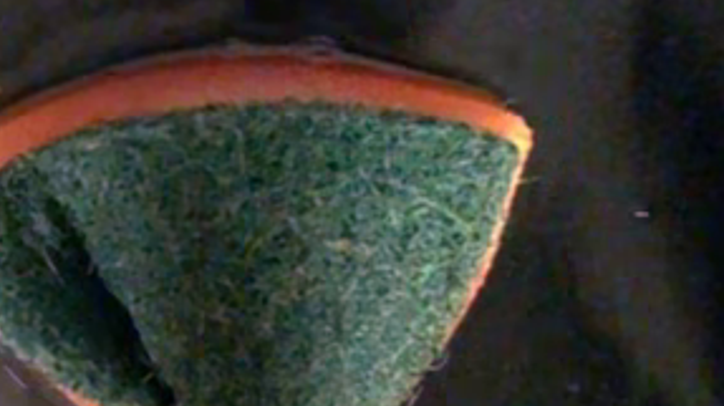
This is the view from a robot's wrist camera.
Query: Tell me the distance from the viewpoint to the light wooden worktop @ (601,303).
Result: light wooden worktop not visible
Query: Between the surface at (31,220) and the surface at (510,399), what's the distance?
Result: about 5.8 cm
